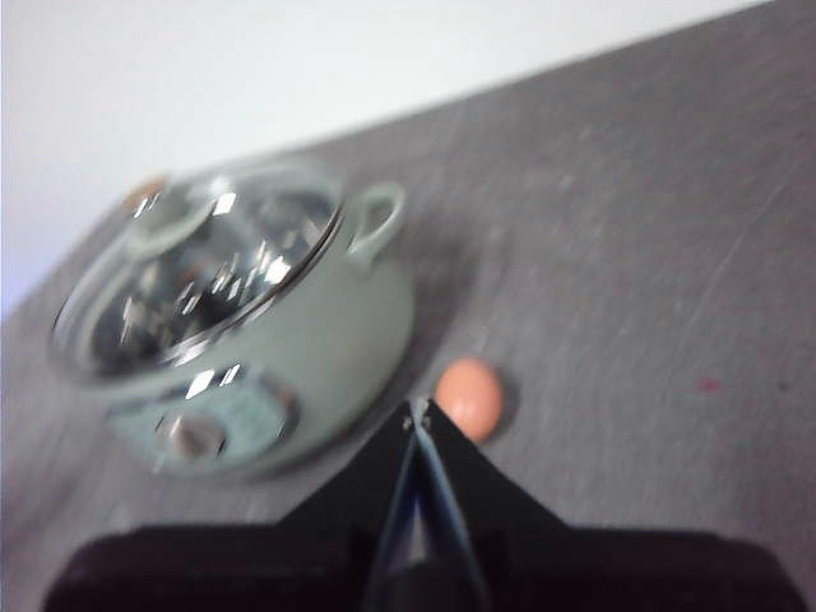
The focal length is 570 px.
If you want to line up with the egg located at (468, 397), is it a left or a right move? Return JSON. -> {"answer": "right"}
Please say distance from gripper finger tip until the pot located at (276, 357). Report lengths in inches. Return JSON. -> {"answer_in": 9}
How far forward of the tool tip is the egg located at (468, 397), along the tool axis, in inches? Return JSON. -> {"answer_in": 8}
